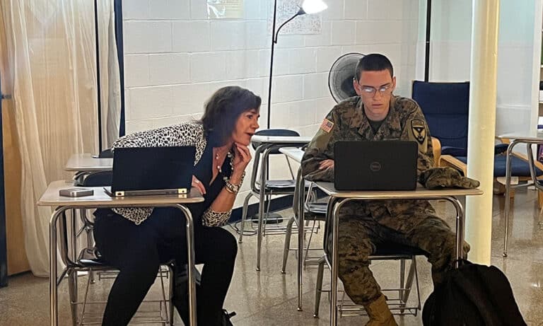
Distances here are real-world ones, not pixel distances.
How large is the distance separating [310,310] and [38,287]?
54.3 inches

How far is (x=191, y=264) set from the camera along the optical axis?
278 centimetres

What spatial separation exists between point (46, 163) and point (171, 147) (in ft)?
5.23

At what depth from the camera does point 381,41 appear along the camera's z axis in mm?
6531

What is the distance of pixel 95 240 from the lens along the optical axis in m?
2.94

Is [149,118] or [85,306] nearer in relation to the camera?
[85,306]

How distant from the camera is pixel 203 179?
3.06m

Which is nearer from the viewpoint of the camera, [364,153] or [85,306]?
[364,153]

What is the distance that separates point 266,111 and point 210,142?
247cm

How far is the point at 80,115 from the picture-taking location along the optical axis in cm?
412

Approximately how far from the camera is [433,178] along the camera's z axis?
2863mm

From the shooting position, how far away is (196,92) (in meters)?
4.91

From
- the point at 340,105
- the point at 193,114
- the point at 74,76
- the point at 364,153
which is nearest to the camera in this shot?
the point at 364,153

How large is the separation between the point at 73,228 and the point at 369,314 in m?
1.46

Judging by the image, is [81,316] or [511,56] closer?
[81,316]

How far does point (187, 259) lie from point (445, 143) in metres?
4.00

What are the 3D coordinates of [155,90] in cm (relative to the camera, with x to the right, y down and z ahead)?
(-68, -43, 463)

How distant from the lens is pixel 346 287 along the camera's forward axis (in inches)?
120

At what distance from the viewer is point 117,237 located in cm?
287

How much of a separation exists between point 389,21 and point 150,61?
106 inches

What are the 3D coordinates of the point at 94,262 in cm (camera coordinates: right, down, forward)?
(-65, 36, 288)

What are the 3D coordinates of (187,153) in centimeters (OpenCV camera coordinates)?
(-29, -3, 268)

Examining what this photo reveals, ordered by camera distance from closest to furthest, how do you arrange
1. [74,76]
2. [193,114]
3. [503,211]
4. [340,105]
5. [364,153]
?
[364,153] < [340,105] < [74,76] < [193,114] < [503,211]
